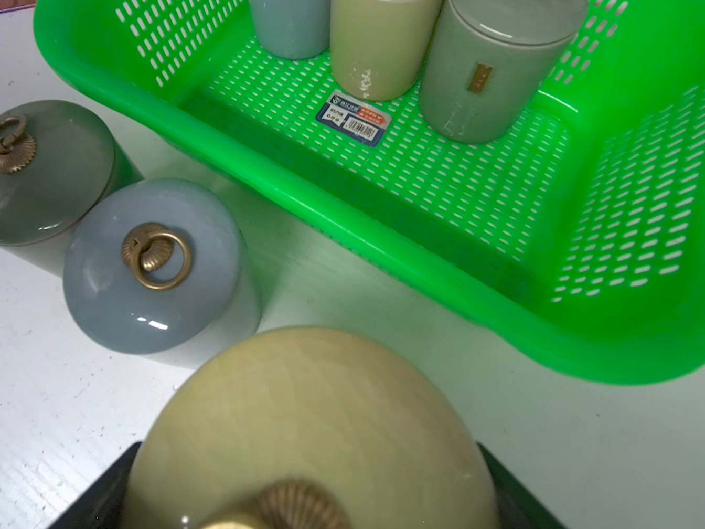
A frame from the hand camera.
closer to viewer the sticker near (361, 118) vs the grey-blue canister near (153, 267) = The grey-blue canister.
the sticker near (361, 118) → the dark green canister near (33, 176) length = 22 cm.
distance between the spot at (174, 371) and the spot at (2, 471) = 11 cm.
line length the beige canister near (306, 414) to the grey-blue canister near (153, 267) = 10 cm.
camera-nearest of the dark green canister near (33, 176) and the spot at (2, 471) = The dark green canister near (33, 176).
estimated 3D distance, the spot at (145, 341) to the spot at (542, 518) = 14 cm.
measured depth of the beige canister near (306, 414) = 7 cm.
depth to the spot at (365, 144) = 28 cm.
